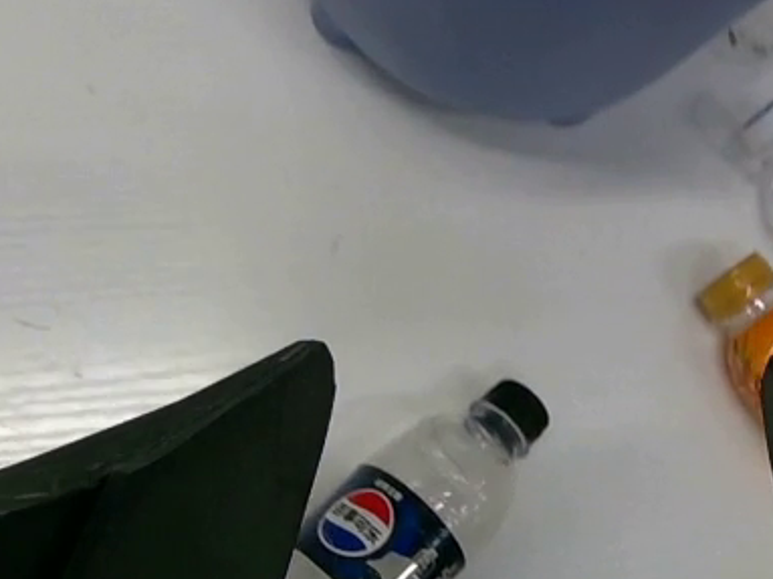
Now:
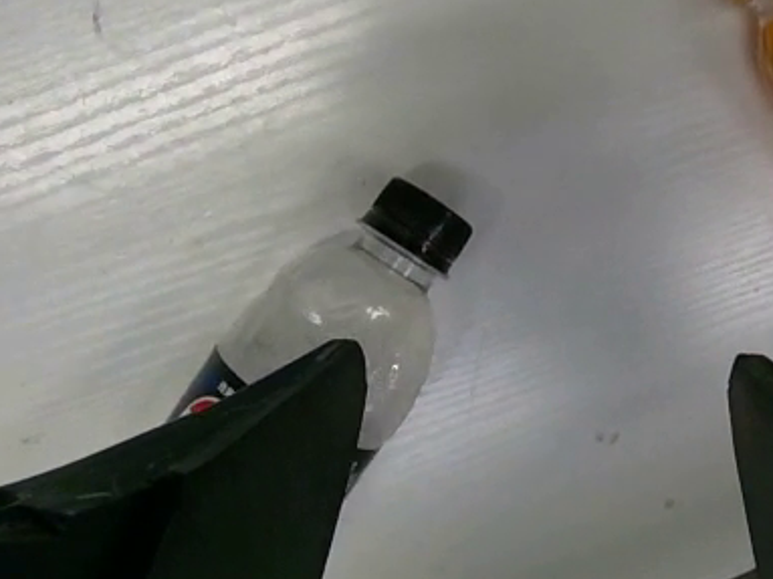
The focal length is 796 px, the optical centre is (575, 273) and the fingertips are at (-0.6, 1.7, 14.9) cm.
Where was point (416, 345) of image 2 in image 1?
[497, 499]
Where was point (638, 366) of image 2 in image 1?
[631, 577]
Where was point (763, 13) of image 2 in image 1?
[734, 329]
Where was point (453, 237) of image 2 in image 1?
[536, 424]
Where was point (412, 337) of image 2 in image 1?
[496, 493]
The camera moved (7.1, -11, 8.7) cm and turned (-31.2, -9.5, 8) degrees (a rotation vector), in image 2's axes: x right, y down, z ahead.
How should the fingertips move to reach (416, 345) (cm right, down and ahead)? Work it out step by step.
In image 1: (497, 499)
Lens distortion: small
Corrected for the turn = (497, 499) rotated by (31.2, 9.5, -8) degrees = (633, 54)
Disparity in y = 54 − 345 = -291 px
Pixels from centre = 54 − 273 = -219 px
Depth = (focal length × move down − pixels from centre × move ahead) / disparity = (796 × (-11) − (-219) × 8.7) / (-291) = (-8756 − (-1905.3)) / (-291) = -6850.7 / (-291) = 23.5 cm
Right of the camera = (x − centre x) × depth / focal length = (416 − 575) × 23.5 / 796 = -4.7 cm
Down from the camera = (y − centre y) × depth / focal length = (345 − 273) × 23.5 / 796 = 2.1 cm
Offset = (right, down, depth) − fingertips = (-4.7, 2.1, 23.5) − (-0.6, 1.7, 14.9) = (-4.1, 0.4, 8.6) cm
Is that point where the fingertips would close? no
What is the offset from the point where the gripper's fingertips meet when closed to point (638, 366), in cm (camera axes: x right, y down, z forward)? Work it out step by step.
In image 1: (631, 577)
Lens distortion: small
Corrected for the turn = (631, 577) rotated by (31.2, 9.5, -8) degrees = (774, 111)
Disparity in y = 111 − 366 = -255 px
Pixels from centre = 111 − 273 = -162 px
Depth = (focal length × move down − pixels from centre × move ahead) / disparity = (796 × (-11) − (-162) × 8.7) / (-255) = (-8756 − (-1409.4)) / (-255) = -7346.6 / (-255) = 28.8 cm
Right of the camera = (x − centre x) × depth / focal length = (638 − 575) × 28.8 / 796 = 2.3 cm
Down from the camera = (y − centre y) × depth / focal length = (366 − 273) × 28.8 / 796 = 3.4 cm
Offset = (right, down, depth) − fingertips = (2.3, 3.4, 28.8) − (-0.6, 1.7, 14.9) = (2.9, 1.7, 13.9) cm
Is that point where the fingertips would close? no
